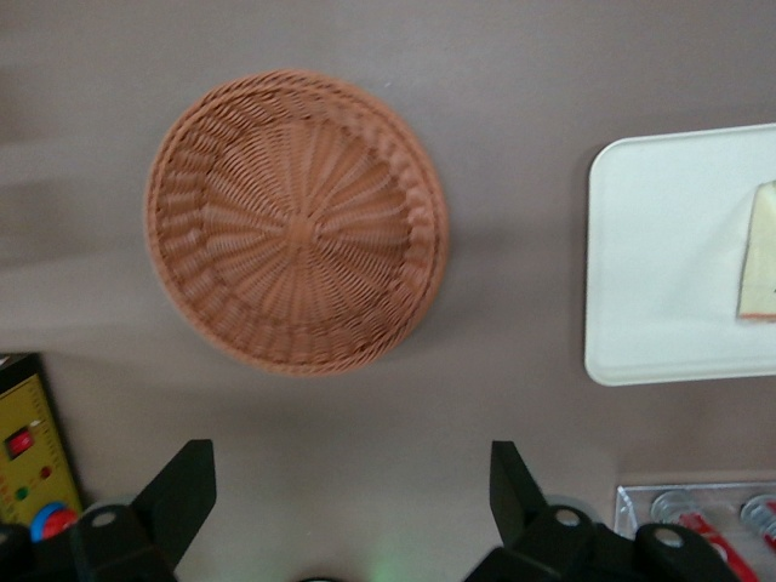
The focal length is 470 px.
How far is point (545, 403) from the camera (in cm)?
55.0
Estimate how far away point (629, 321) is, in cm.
51.3
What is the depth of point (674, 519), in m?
0.547
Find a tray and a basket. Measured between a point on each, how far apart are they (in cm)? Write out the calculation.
Tray: pixel (660, 255), depth ≈ 48.8 cm
Basket: pixel (296, 222), depth ≈ 48.6 cm
Gap in the image plane ≈ 38.0 cm
Depth gap = 48.8 - 48.6 = 0.2 cm
Distance = √(gap in the image plane² + depth gap²) = √(38.0² + 0.2²) = 38.0 cm
